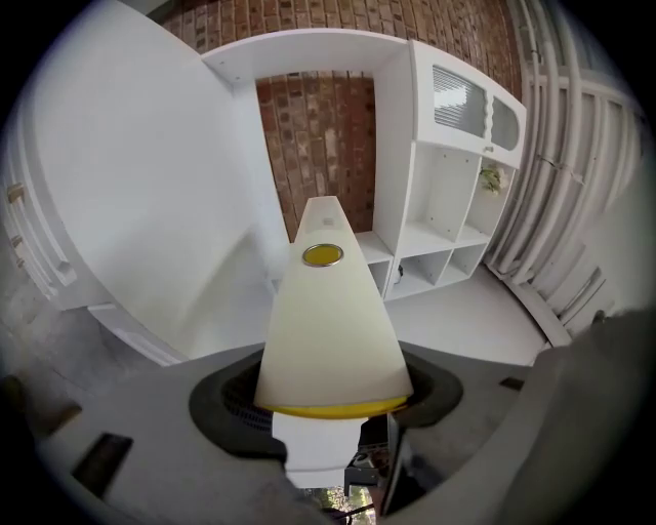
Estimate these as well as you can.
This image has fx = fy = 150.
Q1. Which is further into the scene, the point at column 294, row 321 or the point at column 360, row 378?
A1. the point at column 294, row 321

Q2. I wonder if the point at column 278, row 347 is further away from the camera than the point at column 256, row 231.
A2. no

Q3. Roughly how far is the point at column 264, row 127 from the point at column 256, row 231 in the actual scene?
A3. about 17.1 inches

Q4. How far is the point at column 270, row 186 located from the point at column 294, row 321?
A4. about 24.7 inches

Q5. how far between the point at column 278, row 347 and the point at column 256, row 201
A5. about 24.4 inches

Q6. Please report the distance between the lens and the point at column 256, row 201.
A6. about 22.1 inches

Q7. Tell me the distance from the camera to the point at column 264, row 127.
A7. about 19.0 inches

Q8. Checking: how far is the point at column 270, row 186 from my camera right now?
A8. about 22.5 inches

